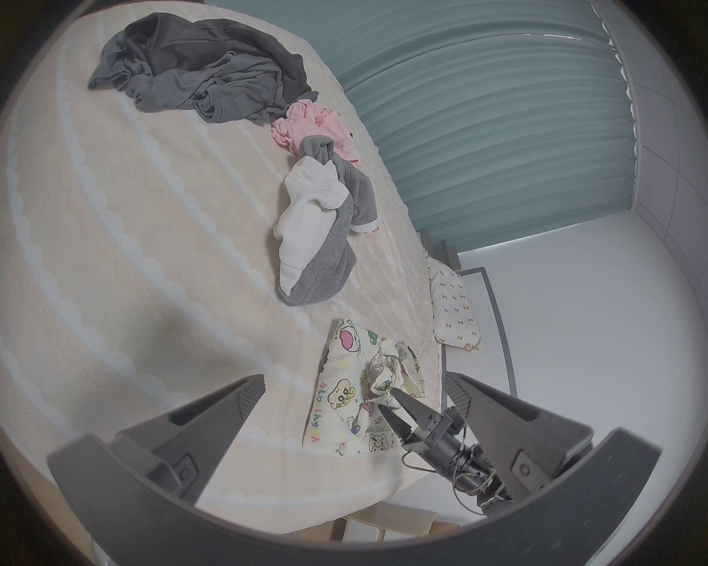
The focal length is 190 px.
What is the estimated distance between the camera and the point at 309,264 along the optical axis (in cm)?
24.2

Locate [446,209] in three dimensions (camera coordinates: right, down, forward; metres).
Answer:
(0.795, -0.625, 1.473)

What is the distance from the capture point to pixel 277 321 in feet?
0.742

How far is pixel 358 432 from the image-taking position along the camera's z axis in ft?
0.841

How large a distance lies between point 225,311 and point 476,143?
1.658 meters

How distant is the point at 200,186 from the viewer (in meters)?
0.165

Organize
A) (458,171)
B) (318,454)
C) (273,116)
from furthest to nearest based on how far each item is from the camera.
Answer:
(458,171) > (273,116) > (318,454)

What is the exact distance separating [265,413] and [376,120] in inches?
61.86

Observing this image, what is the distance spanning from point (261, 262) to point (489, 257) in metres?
1.899

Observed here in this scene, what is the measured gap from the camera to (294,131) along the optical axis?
0.933 ft

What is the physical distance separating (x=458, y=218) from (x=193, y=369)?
6.286 feet

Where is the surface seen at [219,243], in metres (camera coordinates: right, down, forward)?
(-0.145, -0.044, 0.180)

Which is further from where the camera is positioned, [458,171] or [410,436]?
[458,171]

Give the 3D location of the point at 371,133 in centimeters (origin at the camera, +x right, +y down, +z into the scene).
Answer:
(13.3, -106.4, 113.9)

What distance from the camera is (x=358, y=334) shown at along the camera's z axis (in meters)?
0.297

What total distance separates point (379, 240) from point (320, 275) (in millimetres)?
382

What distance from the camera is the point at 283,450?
0.569 feet

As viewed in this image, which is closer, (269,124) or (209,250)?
(209,250)

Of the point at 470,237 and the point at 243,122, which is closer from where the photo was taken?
the point at 243,122

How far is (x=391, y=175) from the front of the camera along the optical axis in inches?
53.28

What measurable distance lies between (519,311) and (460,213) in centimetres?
92.9

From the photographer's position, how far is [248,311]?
0.195 metres

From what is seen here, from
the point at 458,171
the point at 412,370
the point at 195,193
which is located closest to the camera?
the point at 195,193
